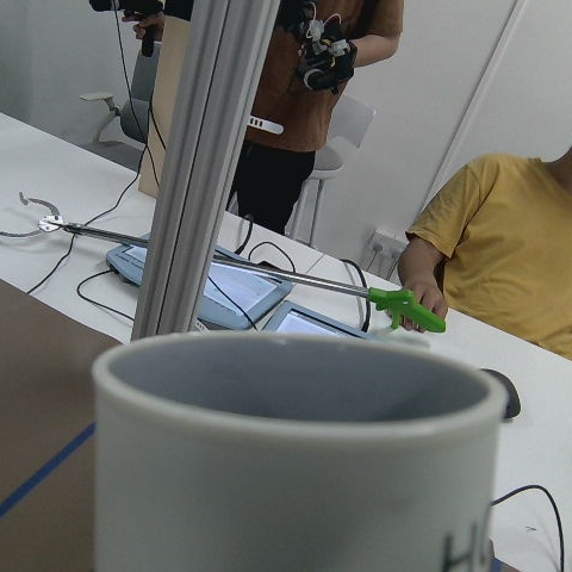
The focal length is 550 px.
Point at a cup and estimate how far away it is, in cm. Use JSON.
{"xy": [257, 452], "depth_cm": 9.1}
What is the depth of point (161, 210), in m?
0.54
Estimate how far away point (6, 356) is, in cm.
61.7
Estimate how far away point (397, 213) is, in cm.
238.9
